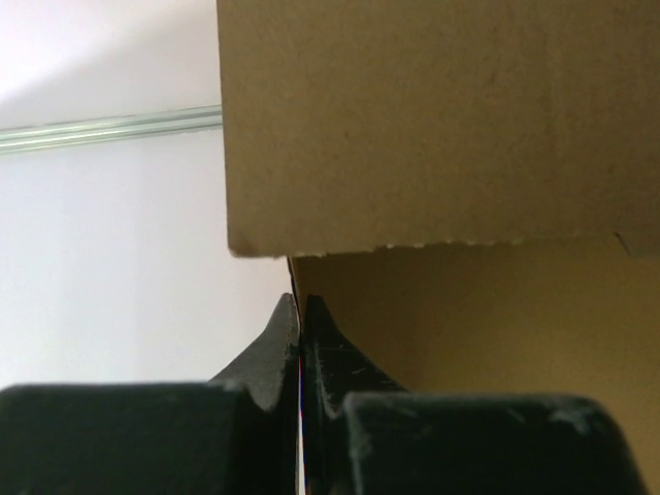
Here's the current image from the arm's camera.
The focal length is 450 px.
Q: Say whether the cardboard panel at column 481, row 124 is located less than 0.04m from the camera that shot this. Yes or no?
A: no
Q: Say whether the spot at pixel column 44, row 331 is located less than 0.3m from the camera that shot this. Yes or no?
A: no
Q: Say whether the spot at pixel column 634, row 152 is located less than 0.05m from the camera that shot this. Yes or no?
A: no
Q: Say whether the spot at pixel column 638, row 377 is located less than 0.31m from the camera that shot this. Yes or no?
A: yes
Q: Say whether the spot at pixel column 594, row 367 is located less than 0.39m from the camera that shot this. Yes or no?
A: yes
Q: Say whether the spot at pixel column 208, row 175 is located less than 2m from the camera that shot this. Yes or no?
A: yes
